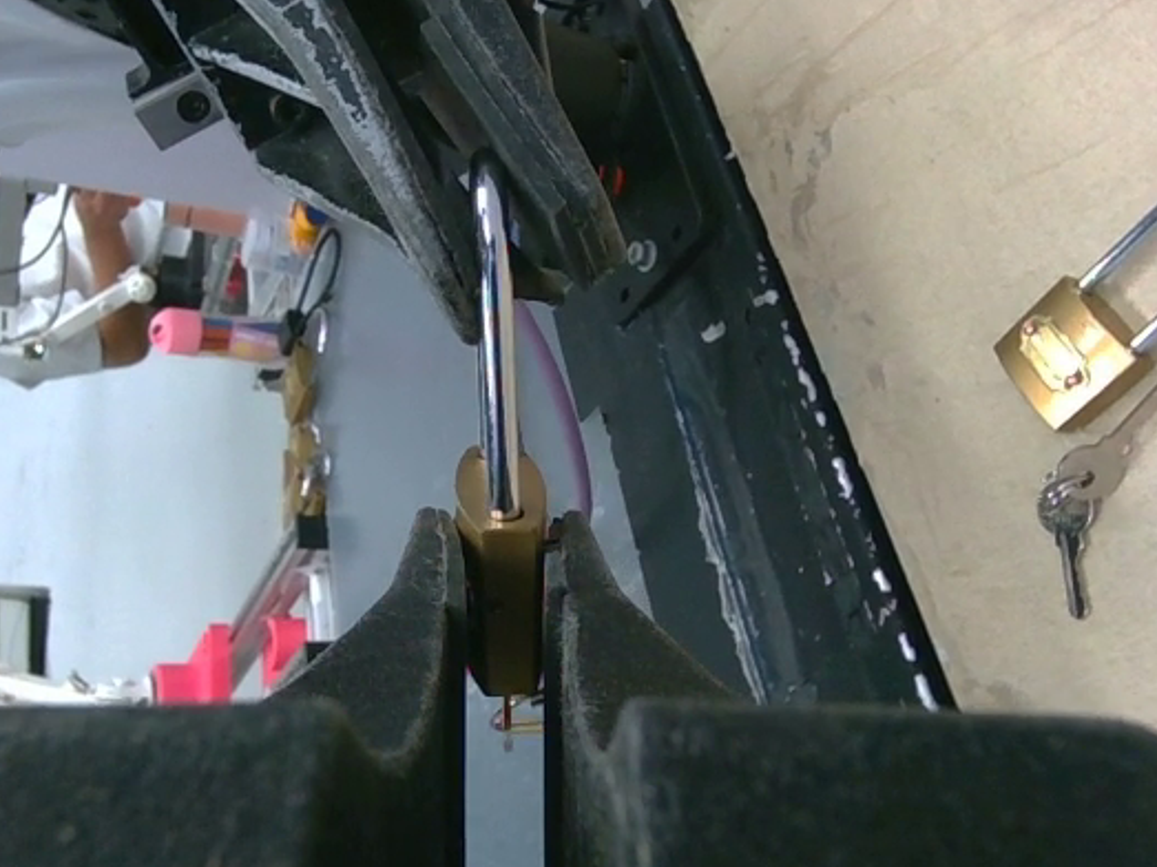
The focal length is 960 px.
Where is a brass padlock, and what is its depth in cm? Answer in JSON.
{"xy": [1071, 348], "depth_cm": 23.2}
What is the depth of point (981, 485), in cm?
26.4
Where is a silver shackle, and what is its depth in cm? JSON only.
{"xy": [498, 441], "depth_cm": 12.6}
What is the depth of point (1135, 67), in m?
0.23
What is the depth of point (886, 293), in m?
0.30
